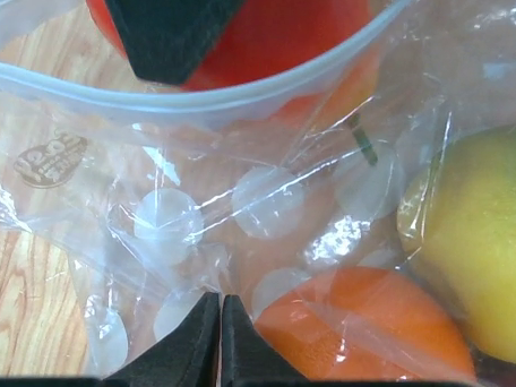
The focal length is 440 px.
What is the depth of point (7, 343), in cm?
18.5
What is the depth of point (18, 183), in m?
0.174
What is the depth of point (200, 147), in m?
0.169
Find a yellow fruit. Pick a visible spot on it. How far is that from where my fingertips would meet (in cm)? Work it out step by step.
Where the fingertips would meet: at (220, 306), depth ≈ 14.9 cm
Yellow fruit: at (500, 223), depth ≈ 11.6 cm
Ahead = object depth − fingertip depth = 11.6 − 14.9 = -3.3 cm
Right of the fingertips ≈ 7.6 cm
Down from the fingertips ≈ -2.6 cm
Straight-line distance = √(ahead² + right² + down²) = √((-3.3)² + 7.6² + (-2.6)²) = 8.7 cm
